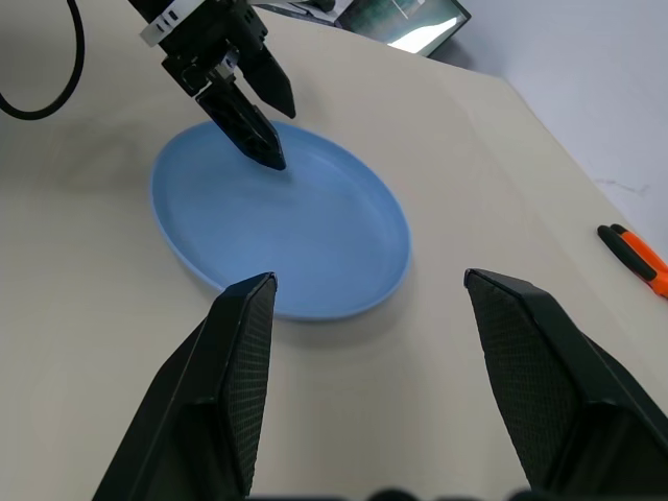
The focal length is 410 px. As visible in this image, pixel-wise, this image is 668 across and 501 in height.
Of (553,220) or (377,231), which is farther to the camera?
(553,220)

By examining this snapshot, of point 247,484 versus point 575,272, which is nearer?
point 247,484

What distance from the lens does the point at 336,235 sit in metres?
0.30

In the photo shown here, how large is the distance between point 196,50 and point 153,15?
2.9 cm

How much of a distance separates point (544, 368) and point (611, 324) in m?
0.38

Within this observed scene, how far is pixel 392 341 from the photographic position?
26.3cm

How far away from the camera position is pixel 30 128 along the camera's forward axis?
250mm

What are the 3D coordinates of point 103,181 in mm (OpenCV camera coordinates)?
(-138, -43, 251)

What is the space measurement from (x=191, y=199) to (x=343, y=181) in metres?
0.13

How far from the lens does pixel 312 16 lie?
954mm

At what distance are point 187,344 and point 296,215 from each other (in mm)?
232

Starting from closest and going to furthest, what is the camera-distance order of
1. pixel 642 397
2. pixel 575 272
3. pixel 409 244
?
pixel 642 397 → pixel 409 244 → pixel 575 272

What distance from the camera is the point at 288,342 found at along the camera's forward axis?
0.23 m

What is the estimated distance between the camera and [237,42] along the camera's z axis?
26.8 cm

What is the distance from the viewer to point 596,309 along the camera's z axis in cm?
38.2

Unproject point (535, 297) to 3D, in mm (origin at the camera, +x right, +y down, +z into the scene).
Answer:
(39, 9, 78)

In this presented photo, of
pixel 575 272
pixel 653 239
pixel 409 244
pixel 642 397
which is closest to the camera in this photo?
pixel 642 397

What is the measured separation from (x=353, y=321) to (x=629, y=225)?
0.48 metres

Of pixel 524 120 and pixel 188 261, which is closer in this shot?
pixel 188 261

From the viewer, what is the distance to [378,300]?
259 millimetres

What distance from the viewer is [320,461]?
0.657ft

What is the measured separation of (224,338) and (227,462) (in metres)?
0.02

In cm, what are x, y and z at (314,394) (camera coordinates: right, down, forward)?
(-0.8, 7.7, 22.1)
